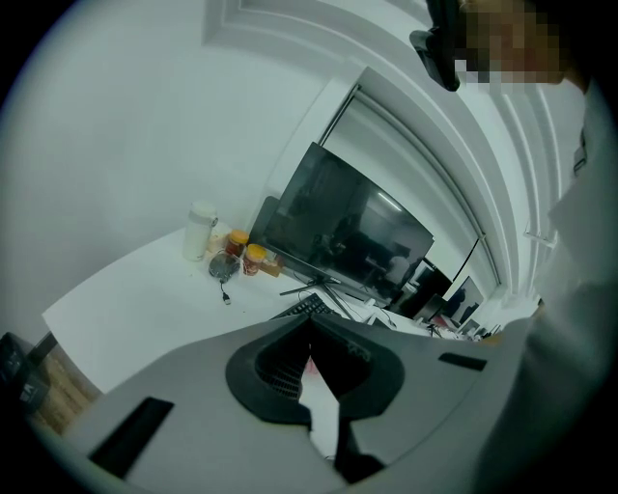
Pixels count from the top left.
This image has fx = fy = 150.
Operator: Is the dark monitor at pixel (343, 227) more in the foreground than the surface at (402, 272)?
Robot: Yes
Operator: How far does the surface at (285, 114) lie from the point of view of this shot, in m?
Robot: 0.482
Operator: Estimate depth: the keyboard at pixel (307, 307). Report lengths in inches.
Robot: 17.1
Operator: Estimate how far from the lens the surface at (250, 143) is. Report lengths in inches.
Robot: 20.2
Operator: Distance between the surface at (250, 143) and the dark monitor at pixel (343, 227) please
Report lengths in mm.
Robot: 514
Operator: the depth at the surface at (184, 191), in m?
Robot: 0.548
